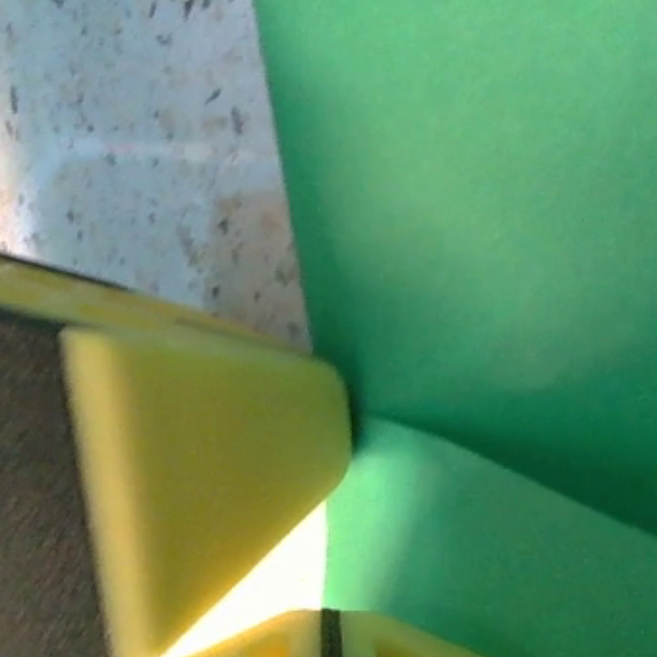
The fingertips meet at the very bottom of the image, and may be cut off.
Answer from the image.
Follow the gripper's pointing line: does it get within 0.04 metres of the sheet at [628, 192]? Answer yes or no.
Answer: No.
